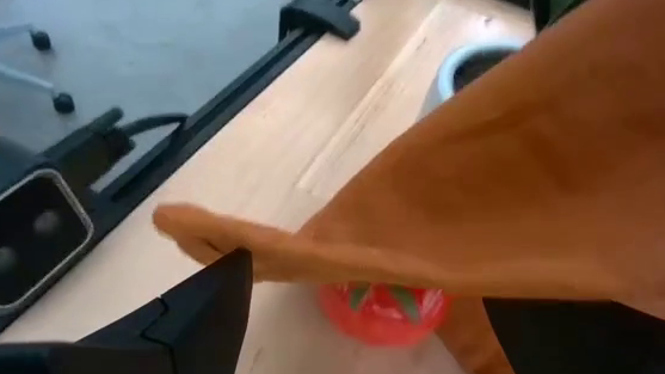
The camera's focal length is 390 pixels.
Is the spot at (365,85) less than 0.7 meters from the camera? Yes
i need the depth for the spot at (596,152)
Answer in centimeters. 8.2
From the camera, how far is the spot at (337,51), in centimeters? 29.6
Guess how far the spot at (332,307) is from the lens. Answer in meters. 0.150
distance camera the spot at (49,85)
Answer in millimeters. 1362
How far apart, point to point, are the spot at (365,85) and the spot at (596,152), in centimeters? 20.6
